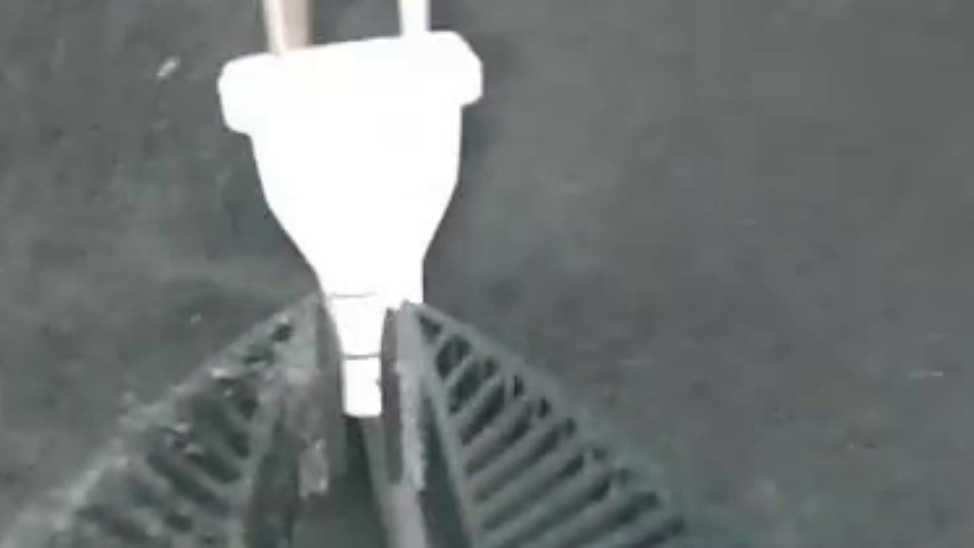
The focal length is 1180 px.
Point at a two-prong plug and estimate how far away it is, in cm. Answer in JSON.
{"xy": [351, 129], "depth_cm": 12.0}
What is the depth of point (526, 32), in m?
0.13
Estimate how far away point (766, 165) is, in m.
0.14
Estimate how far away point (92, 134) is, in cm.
12.0
